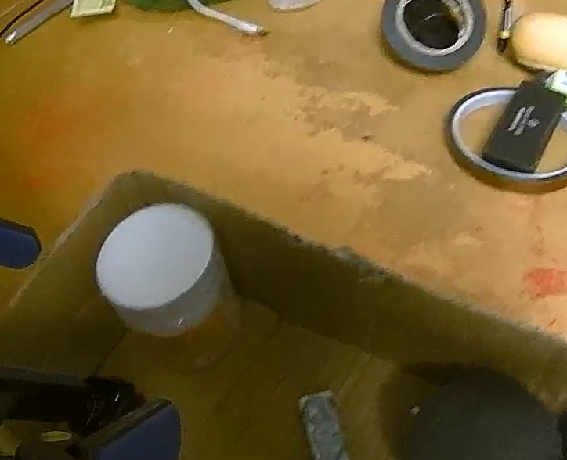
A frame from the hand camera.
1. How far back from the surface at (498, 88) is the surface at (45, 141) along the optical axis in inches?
Measured from the camera, the surface at (45, 141) sits behind the surface at (498, 88) by 2.3 inches.
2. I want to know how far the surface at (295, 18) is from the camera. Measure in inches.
The z-distance from the camera to the surface at (295, 18) is 18.4 inches.
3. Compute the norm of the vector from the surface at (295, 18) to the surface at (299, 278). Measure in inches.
The distance separating the surface at (295, 18) and the surface at (299, 278) is roughly 11.5 inches.
